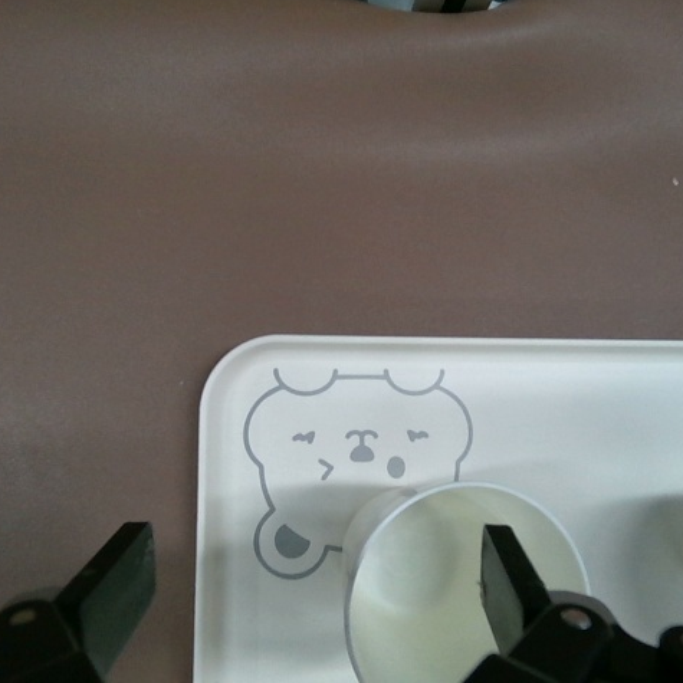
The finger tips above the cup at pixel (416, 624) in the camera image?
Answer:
yes
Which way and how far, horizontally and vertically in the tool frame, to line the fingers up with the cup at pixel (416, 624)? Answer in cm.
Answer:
3.8 cm right, 6.5 cm down
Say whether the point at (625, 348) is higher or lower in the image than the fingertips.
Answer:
higher
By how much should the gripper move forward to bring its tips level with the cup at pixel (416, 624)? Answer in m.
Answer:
0.069 m
